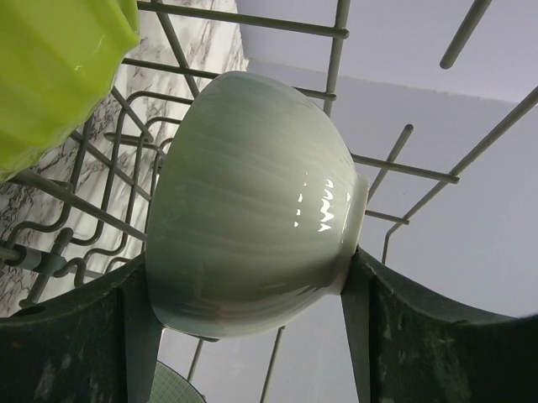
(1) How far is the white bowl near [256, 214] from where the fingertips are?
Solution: 5.2 centimetres
